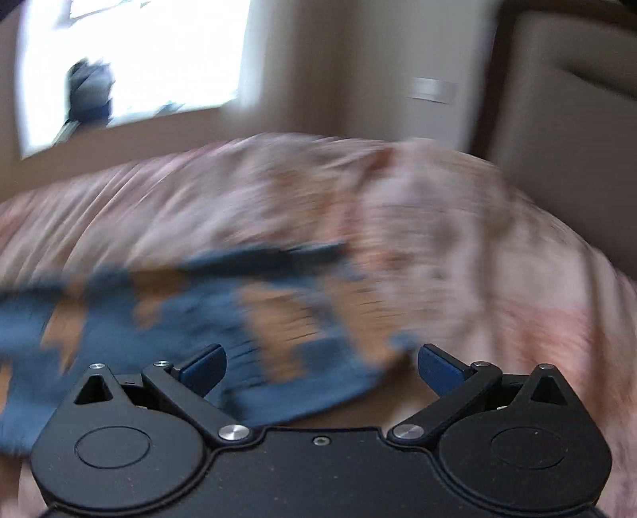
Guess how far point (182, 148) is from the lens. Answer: 53.5 inches
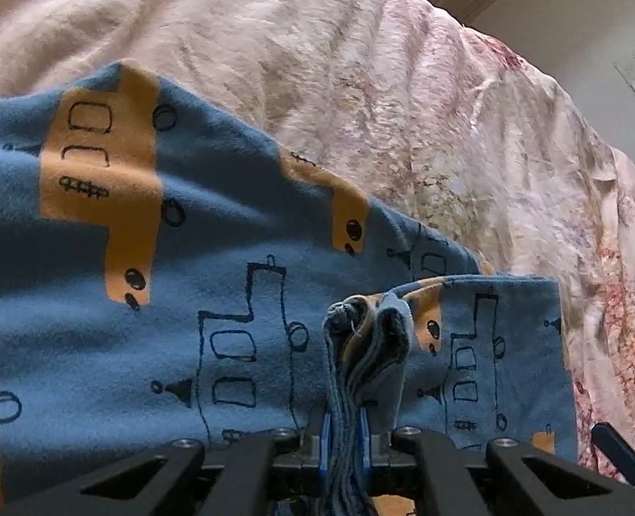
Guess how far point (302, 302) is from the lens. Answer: 6.6 inches
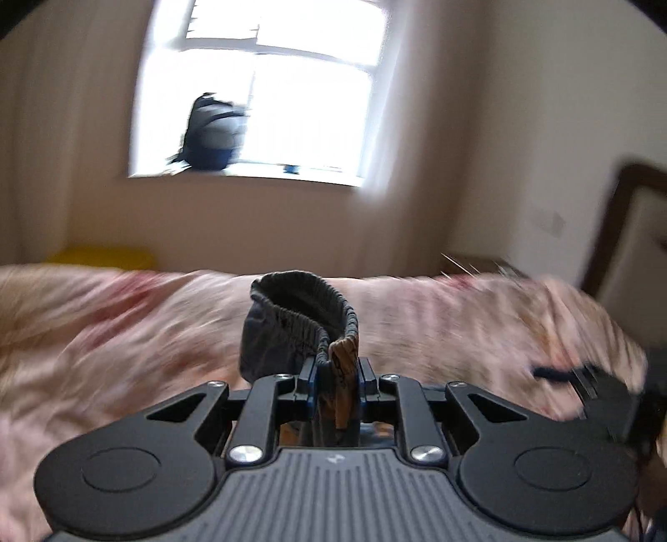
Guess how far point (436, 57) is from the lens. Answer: 51.2 inches
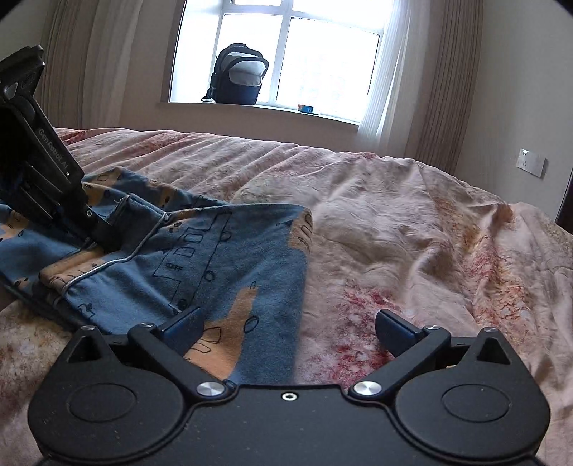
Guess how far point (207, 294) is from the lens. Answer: 6.4 inches
